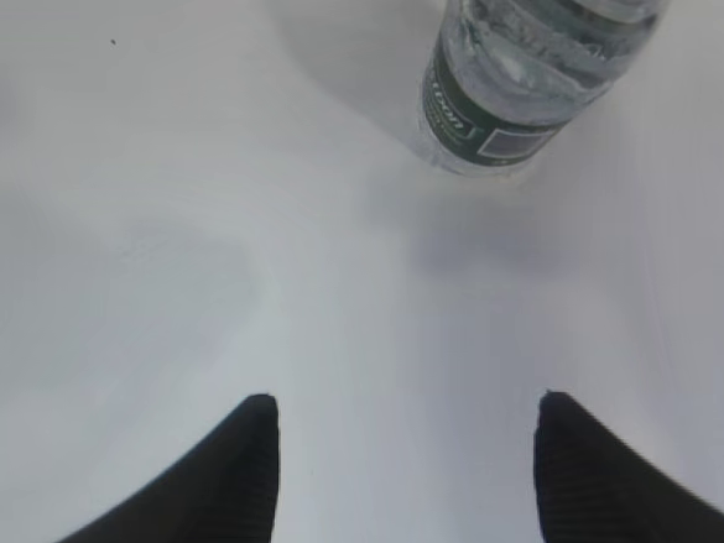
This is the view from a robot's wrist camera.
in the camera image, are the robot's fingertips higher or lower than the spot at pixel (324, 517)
higher
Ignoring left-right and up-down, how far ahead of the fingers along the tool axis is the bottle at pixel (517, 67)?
7.7 centimeters
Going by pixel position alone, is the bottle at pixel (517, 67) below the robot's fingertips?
no
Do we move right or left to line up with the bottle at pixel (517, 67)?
right
